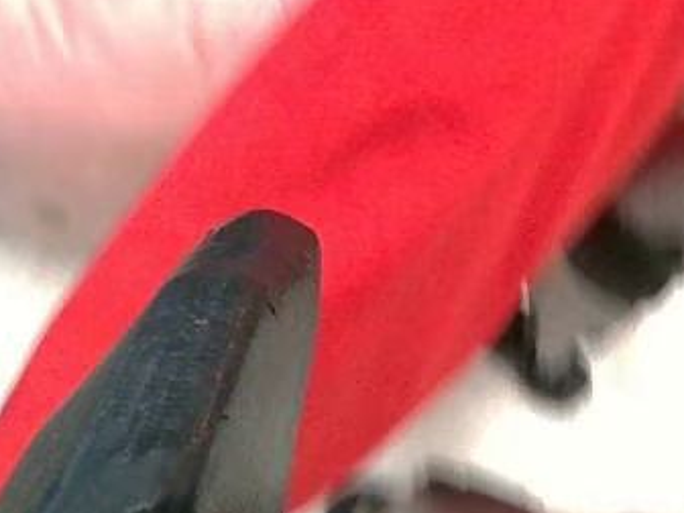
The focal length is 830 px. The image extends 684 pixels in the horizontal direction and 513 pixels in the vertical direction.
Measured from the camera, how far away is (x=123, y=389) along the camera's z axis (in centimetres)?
6.7

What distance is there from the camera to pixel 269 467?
78 millimetres

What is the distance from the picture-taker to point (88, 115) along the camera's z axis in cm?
56.7

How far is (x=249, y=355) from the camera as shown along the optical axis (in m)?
0.070

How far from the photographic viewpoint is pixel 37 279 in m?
0.758

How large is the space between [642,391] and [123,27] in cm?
50.5

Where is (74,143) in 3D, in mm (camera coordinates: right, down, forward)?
(-180, -78, 587)

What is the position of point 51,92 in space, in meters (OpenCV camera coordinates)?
(-0.183, -0.105, 0.552)

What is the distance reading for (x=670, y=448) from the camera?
696 millimetres

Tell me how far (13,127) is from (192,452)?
1.833ft

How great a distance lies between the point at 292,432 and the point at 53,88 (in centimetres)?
51.1

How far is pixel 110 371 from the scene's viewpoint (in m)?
0.070

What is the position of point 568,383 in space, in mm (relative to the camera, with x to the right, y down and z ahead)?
(162, 92, 584)

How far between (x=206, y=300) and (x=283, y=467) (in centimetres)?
2.0

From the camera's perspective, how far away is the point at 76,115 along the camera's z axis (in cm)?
56.5

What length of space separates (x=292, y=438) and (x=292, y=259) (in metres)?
0.019

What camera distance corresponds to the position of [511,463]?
0.692 meters
